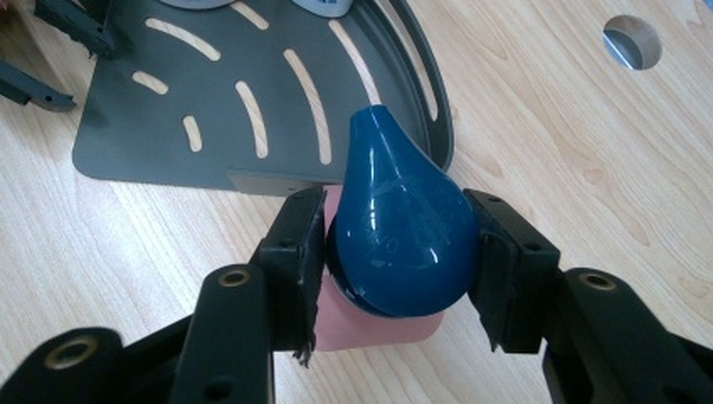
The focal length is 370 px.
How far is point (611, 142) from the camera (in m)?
0.264
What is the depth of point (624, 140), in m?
0.265
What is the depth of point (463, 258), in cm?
8.7
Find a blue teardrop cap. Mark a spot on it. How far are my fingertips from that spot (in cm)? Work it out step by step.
Where the fingertips would meet: at (384, 222), depth ≈ 11.2 cm
Blue teardrop cap: at (404, 231), depth ≈ 8.6 cm
Forward = object depth - fingertip depth = 8.6 - 11.2 = -2.6 cm
Right of the fingertips ≈ 0.2 cm
Down from the fingertips ≈ 0.0 cm
Total distance = √(forward² + right² + down²) = √((-2.6)² + 0.2² + 0.0²) = 2.6 cm
